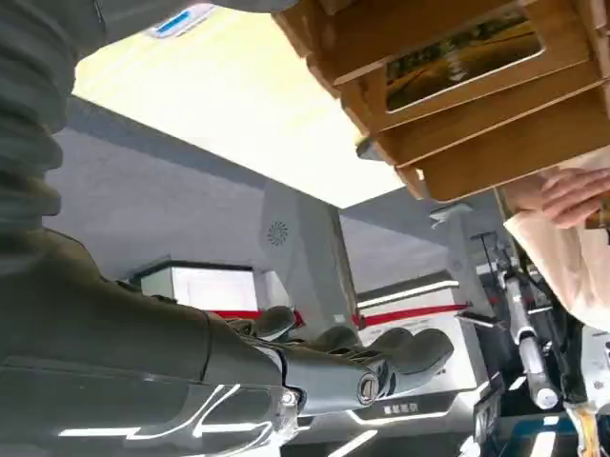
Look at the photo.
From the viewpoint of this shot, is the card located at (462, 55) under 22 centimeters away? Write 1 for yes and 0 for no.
1
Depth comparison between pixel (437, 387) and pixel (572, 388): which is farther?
pixel (437, 387)
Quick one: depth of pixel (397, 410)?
about 741 centimeters
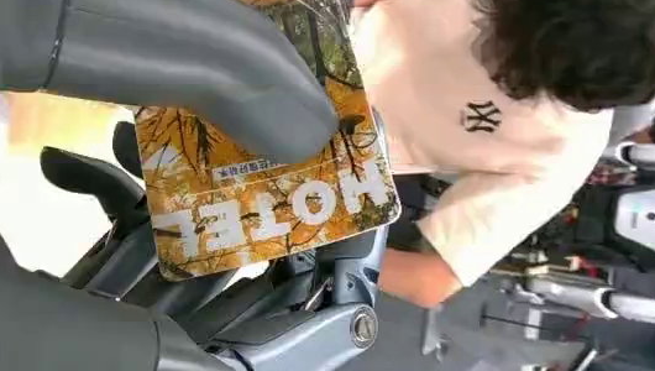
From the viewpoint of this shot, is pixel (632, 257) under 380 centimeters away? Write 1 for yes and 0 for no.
1
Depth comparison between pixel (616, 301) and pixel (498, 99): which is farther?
pixel (616, 301)
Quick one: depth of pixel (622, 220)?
about 184 centimeters
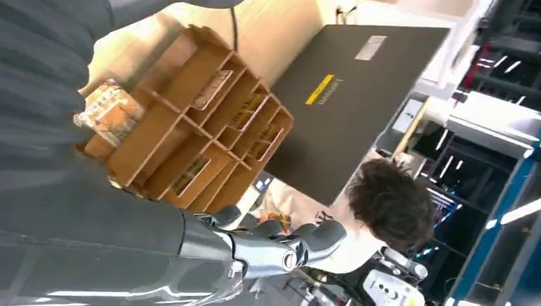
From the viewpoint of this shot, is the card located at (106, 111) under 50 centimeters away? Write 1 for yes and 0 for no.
1
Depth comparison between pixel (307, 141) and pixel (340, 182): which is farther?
pixel (307, 141)
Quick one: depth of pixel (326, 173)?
about 38 centimeters
